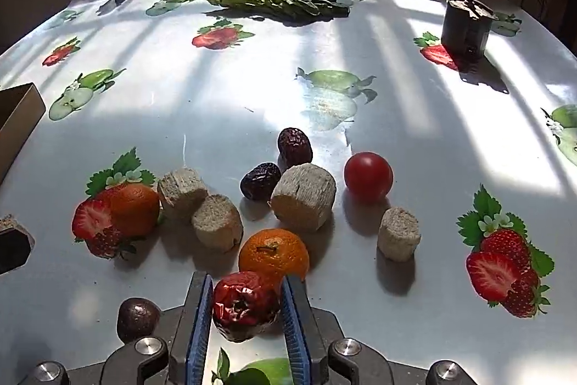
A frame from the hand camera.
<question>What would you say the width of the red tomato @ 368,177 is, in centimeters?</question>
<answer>About 3.1 cm</answer>
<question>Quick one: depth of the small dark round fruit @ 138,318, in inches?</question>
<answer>About 6.1 in</answer>
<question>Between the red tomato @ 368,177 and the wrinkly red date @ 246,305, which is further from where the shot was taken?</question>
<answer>The red tomato</answer>
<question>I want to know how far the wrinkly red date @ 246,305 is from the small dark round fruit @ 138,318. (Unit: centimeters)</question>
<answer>About 7.6 cm</answer>
